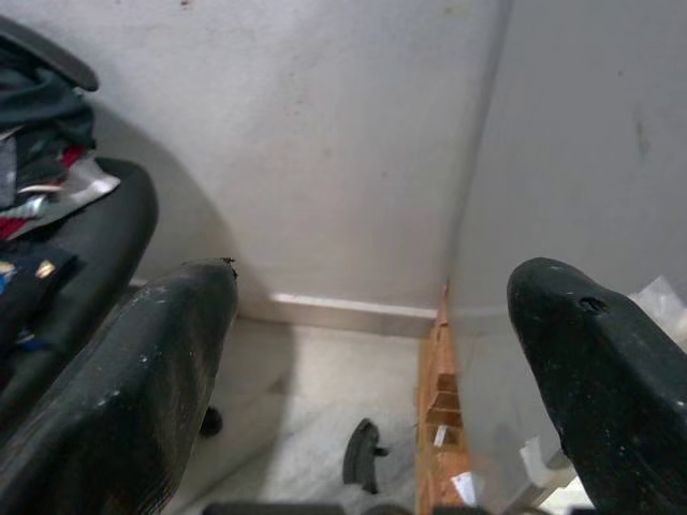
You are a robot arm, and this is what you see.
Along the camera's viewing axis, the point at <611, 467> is 2.7 inches out.
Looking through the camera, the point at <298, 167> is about 27.7 inches away.
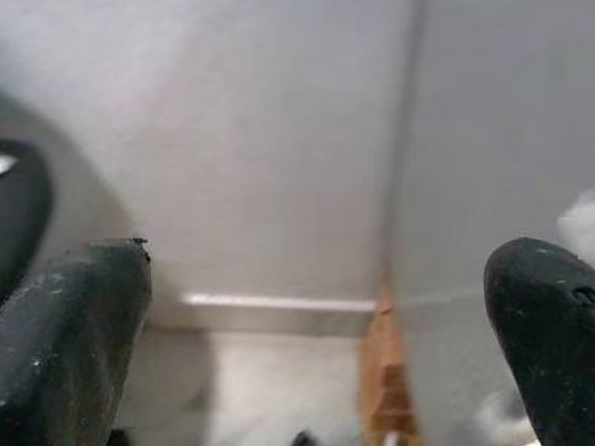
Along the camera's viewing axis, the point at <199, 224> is 33.6 inches out.
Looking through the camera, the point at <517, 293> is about 3.5 inches away.
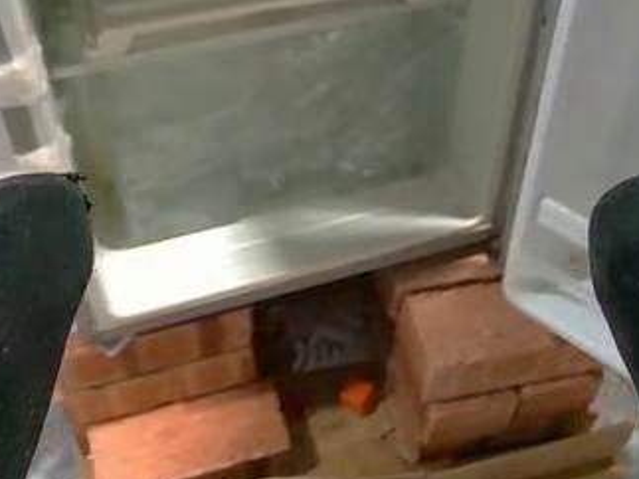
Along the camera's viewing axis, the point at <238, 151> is 30.3 inches out.
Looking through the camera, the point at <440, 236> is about 32.0 inches away.
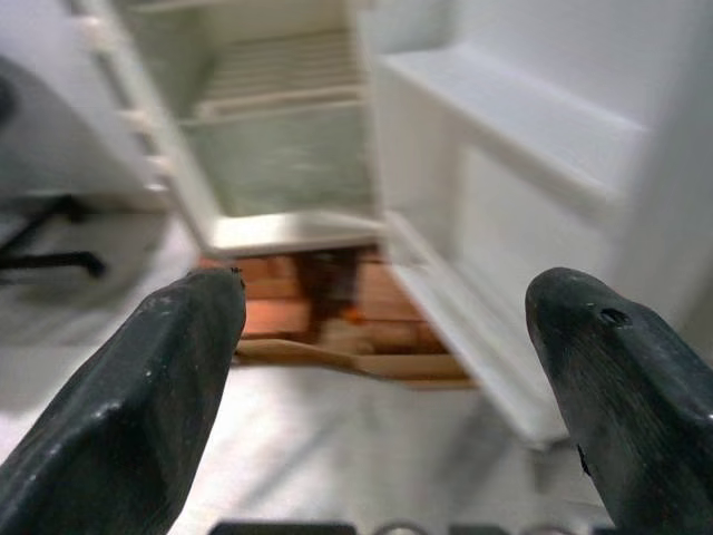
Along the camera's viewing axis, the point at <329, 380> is 35.3 inches out.
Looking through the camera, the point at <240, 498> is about 30.0 inches away.
